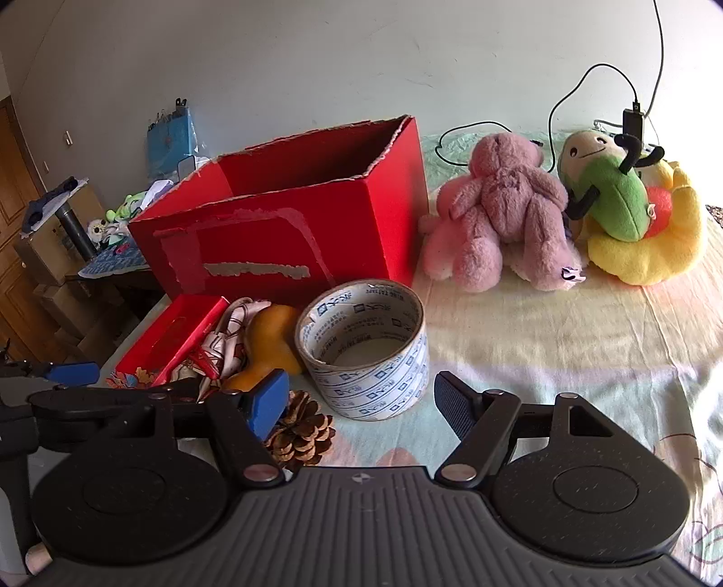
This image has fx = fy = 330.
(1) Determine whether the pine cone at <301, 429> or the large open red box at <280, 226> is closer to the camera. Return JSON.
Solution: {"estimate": "pine cone"}
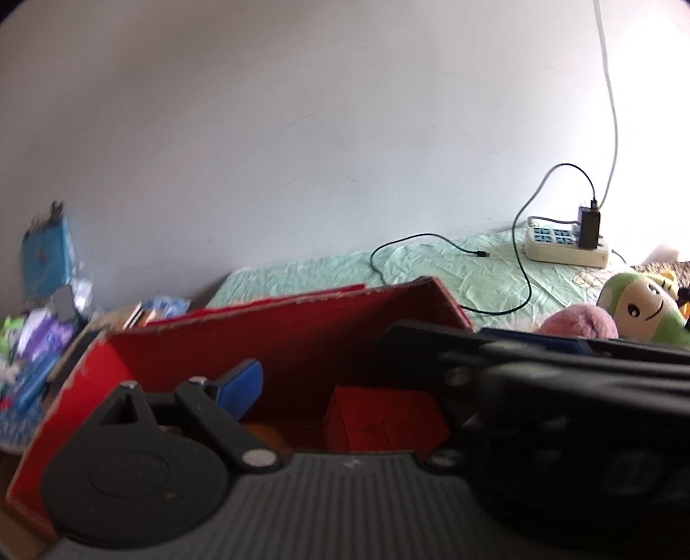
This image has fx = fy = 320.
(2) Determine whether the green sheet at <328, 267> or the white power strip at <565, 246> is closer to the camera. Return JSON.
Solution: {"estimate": "white power strip"}
